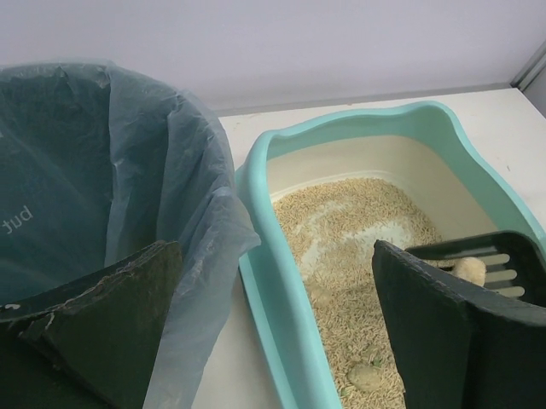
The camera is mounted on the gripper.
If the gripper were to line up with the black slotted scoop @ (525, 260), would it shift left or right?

right

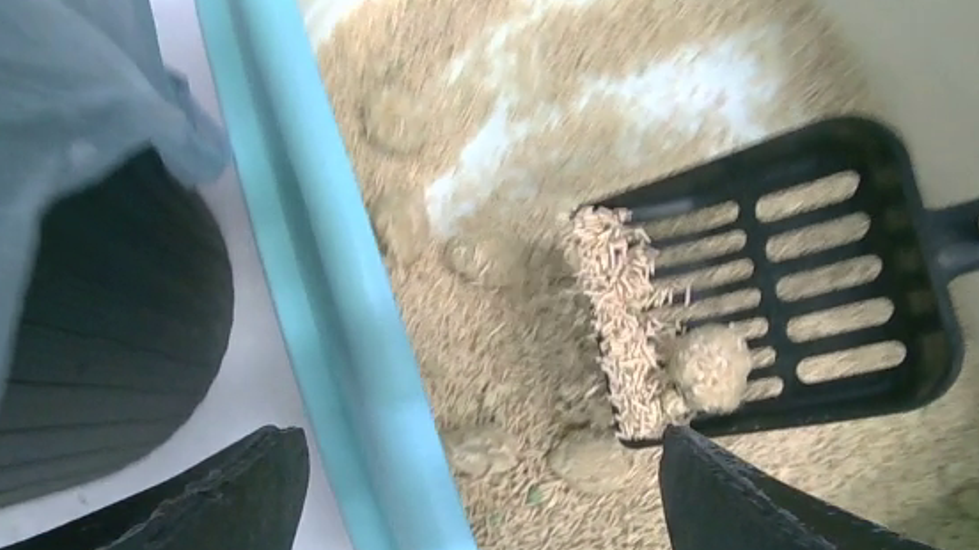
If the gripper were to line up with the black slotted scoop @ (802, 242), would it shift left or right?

right

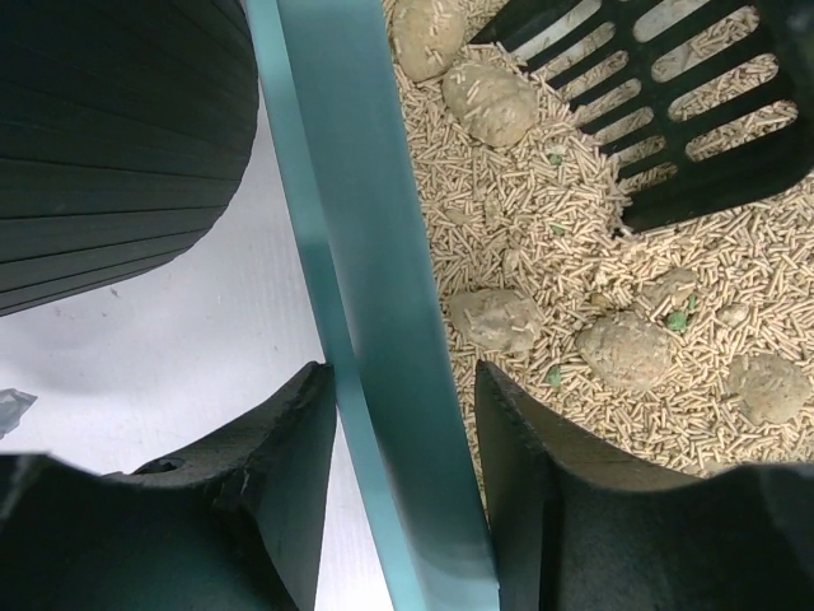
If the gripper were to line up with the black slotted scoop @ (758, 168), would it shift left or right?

right

